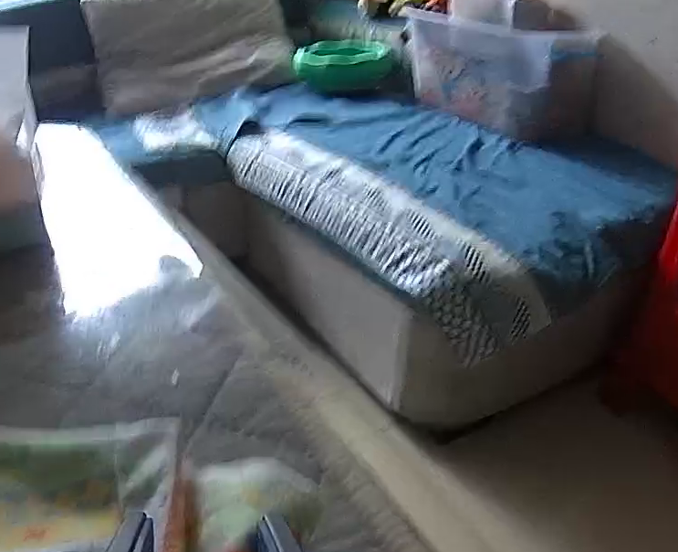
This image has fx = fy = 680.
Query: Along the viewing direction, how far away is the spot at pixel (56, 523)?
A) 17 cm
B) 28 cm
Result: A
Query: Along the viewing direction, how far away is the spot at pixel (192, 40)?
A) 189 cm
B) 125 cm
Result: A
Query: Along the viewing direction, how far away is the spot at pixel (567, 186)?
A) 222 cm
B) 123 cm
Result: B
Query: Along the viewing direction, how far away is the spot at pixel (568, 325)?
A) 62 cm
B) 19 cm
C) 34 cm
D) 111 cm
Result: D
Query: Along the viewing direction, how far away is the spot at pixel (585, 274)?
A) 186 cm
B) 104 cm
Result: B
